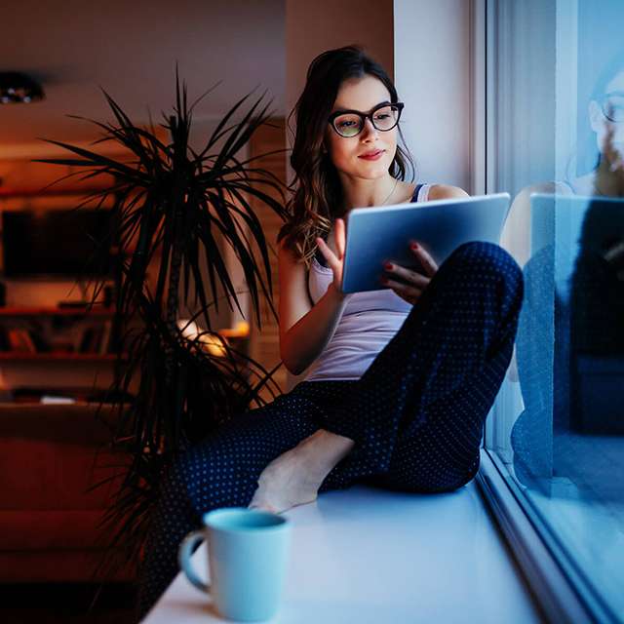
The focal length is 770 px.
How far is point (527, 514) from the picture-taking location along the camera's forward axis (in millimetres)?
1281

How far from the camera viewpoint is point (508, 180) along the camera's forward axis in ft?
5.81

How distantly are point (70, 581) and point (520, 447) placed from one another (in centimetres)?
165

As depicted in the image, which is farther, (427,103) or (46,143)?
(46,143)

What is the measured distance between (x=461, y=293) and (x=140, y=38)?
348 cm

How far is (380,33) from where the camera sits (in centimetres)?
237

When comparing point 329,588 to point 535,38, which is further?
point 535,38

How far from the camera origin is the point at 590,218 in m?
1.12

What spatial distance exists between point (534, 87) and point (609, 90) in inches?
21.3

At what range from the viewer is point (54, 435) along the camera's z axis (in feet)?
8.15

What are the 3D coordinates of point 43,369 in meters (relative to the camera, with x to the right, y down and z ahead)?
(-2.42, 0.51, 6.92)

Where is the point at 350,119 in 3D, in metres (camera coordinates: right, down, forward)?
(0.08, -0.40, 1.60)

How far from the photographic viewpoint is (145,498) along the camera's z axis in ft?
7.02

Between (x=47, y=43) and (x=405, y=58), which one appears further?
(x=47, y=43)

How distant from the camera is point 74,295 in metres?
6.91

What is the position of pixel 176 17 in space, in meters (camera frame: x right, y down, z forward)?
(-0.66, -1.45, 3.76)

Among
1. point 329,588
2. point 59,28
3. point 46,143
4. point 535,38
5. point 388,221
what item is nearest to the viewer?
point 329,588

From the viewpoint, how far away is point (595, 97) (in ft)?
3.63

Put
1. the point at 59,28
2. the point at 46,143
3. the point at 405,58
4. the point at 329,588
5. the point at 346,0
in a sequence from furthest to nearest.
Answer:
the point at 46,143 → the point at 59,28 → the point at 346,0 → the point at 405,58 → the point at 329,588

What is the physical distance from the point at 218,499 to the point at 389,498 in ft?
1.15

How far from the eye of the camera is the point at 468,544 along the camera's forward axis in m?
1.15

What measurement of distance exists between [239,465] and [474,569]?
15.4 inches

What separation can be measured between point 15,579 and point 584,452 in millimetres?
2050
